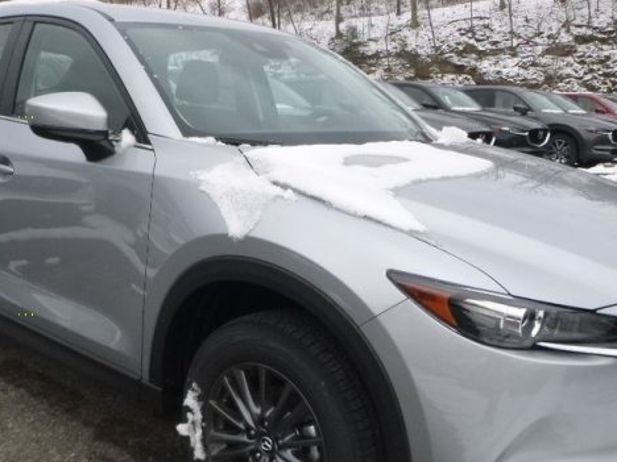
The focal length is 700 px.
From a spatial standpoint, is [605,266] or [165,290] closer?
[605,266]

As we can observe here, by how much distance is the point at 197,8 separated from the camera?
5273cm

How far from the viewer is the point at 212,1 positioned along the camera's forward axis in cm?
5592

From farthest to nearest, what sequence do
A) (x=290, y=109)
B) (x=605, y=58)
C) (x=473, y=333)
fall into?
(x=605, y=58) → (x=290, y=109) → (x=473, y=333)

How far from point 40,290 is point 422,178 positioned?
1527 mm

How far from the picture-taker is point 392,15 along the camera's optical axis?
46.1 metres

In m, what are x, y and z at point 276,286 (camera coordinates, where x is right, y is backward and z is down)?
(-0.09, -1.90, 0.15)

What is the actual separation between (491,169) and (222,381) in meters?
1.18

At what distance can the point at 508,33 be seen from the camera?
38.9m

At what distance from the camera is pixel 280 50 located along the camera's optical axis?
10.3 feet

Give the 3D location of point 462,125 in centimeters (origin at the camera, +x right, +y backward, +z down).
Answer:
(210, -970, -145)

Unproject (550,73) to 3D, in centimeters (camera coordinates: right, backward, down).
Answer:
(1176, -3464, -770)

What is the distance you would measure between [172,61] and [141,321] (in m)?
0.98

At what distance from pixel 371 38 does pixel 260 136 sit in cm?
4095

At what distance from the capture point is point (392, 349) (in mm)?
1695

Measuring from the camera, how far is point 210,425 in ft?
7.07

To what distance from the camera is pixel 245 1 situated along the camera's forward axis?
183 ft

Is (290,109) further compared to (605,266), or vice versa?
(290,109)

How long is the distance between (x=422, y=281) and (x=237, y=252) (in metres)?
0.56

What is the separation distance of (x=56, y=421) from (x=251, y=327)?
133 cm

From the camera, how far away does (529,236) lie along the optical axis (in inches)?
72.6

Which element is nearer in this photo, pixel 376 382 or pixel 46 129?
pixel 376 382

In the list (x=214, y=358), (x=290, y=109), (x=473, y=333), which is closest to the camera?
(x=473, y=333)
